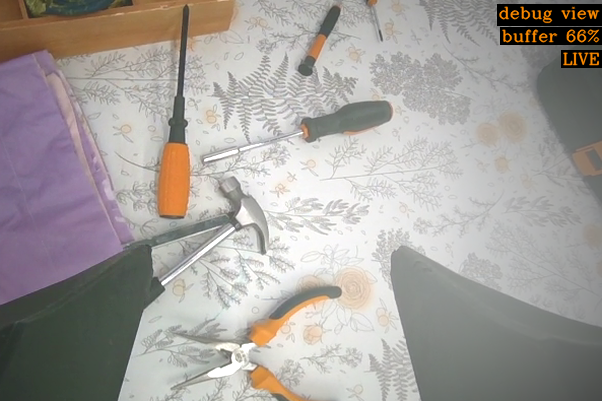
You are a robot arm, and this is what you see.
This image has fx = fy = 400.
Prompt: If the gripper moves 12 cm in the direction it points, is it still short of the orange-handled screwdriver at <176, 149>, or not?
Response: yes

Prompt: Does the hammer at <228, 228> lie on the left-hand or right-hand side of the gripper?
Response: left

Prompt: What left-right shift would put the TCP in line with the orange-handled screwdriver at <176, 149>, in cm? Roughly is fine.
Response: left by 8 cm

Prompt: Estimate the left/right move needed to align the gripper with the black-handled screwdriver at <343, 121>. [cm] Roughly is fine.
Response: right by 7 cm

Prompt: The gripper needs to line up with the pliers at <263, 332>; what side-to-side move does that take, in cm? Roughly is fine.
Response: left by 1 cm

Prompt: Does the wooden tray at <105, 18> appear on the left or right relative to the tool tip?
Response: left

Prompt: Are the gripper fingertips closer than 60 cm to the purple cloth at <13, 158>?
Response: yes

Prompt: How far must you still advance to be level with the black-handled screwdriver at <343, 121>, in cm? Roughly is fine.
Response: 23 cm

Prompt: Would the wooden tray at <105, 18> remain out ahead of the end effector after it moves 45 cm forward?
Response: no

